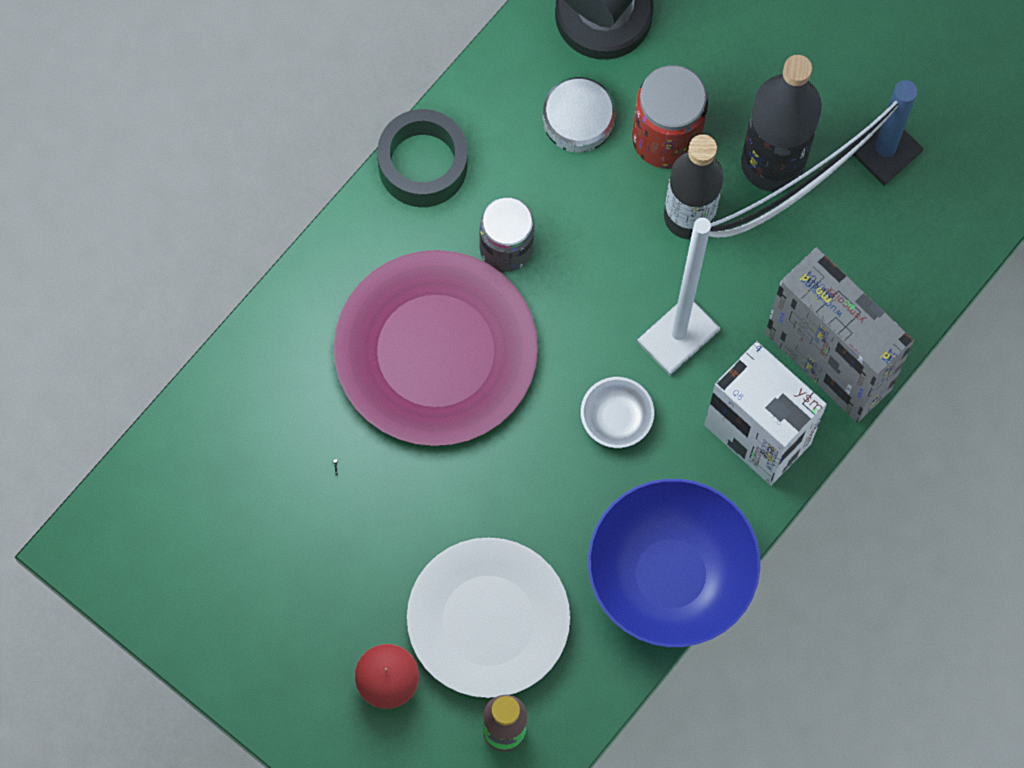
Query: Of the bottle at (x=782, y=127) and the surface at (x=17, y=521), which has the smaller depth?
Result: the bottle at (x=782, y=127)
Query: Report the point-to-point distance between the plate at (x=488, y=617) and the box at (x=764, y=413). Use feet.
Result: 1.3 feet
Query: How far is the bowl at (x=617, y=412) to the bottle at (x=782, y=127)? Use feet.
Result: 1.3 feet
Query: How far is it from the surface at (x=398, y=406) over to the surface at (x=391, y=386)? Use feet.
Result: 0.1 feet
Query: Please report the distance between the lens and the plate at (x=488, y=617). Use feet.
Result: 12.3 feet
